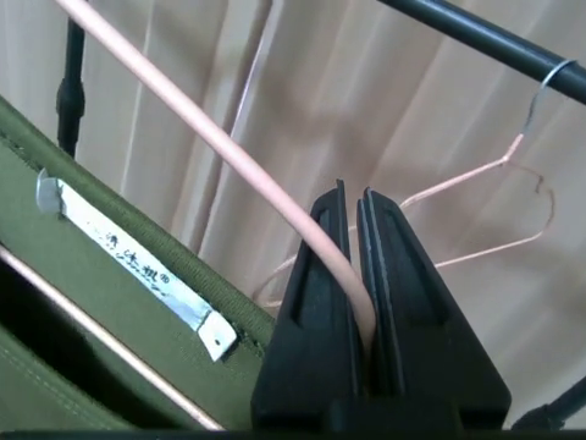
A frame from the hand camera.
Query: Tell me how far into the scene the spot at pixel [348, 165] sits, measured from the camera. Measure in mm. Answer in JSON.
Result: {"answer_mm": 636}
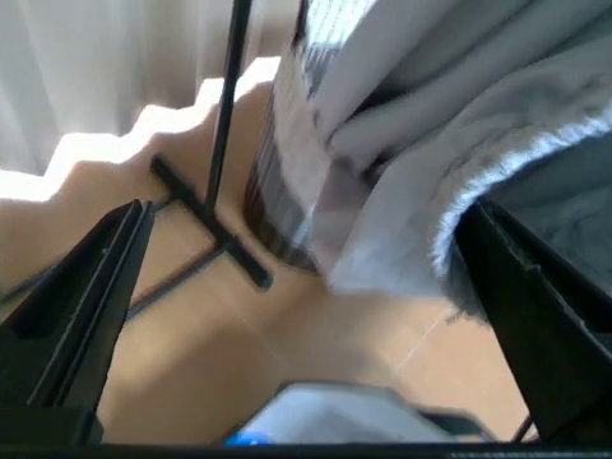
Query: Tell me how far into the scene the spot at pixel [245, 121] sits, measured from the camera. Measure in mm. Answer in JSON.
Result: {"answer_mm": 984}
